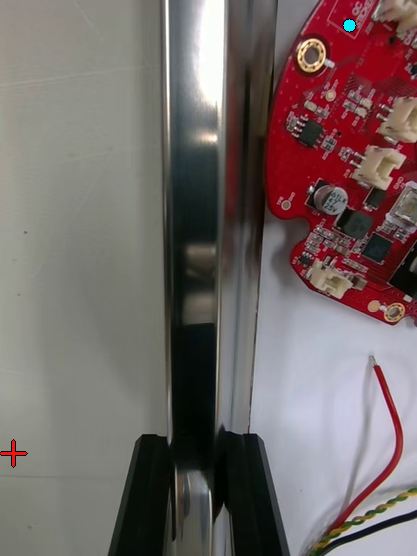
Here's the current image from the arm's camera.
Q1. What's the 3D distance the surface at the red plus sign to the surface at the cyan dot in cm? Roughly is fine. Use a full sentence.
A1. The Euclidean distance from the surface at the red plus sign to the surface at the cyan dot measures 17 centimeters.

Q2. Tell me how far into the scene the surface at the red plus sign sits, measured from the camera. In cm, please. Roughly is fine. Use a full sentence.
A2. From the lens, the surface at the red plus sign is about 12 centimeters away.

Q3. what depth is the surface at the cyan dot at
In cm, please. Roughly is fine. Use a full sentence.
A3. Measured from the camera, the surface at the cyan dot is 8 centimeters away.

